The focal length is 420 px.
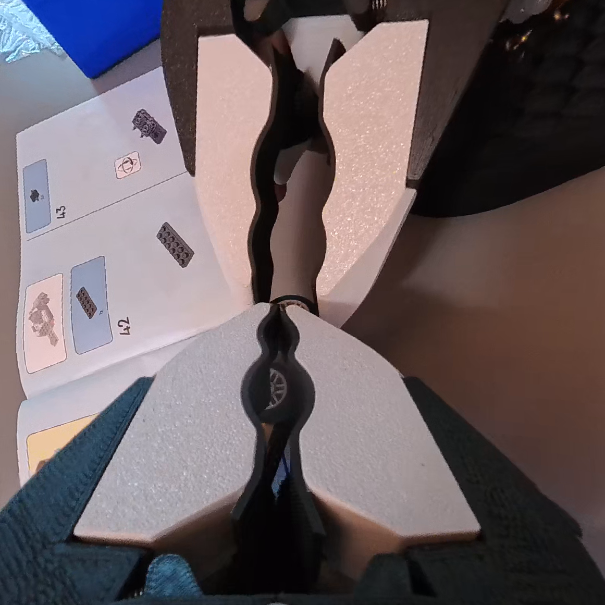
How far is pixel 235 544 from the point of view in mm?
68

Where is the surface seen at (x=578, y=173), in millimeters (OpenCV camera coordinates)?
(117, -54, 194)

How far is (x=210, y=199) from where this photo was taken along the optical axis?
0.467ft

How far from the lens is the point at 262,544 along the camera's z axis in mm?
152

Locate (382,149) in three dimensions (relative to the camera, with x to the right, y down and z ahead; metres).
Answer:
(0.022, -0.042, 0.124)

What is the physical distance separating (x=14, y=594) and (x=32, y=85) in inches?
14.25

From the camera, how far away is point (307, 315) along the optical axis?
120mm

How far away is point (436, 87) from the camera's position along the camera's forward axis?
11.8cm

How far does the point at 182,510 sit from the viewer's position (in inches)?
2.48

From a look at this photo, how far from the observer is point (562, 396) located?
159mm

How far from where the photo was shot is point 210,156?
0.14 m

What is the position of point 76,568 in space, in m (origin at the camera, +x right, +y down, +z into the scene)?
(-0.032, 0.038, 0.054)

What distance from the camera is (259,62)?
131mm
